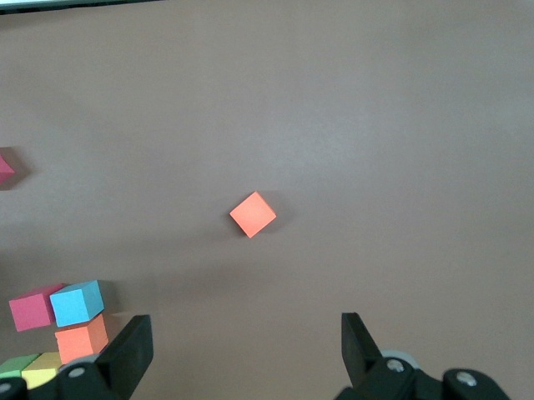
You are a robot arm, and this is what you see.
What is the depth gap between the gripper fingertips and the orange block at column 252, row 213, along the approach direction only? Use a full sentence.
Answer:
The axial distance from the jaws to the orange block at column 252, row 213 is 42.0 centimetres.
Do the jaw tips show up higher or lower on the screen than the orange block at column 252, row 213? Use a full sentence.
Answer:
The jaw tips are lower in the picture.
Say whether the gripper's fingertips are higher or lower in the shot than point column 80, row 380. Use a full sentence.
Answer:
The gripper's fingertips are higher in the shot.
